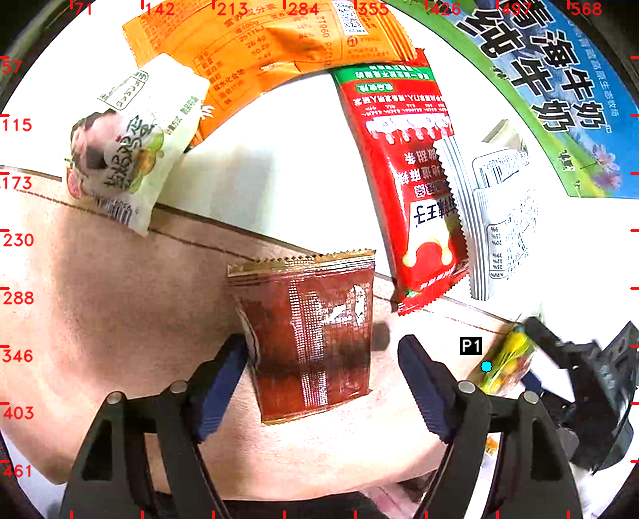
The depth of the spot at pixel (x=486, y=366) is 15.0 cm.
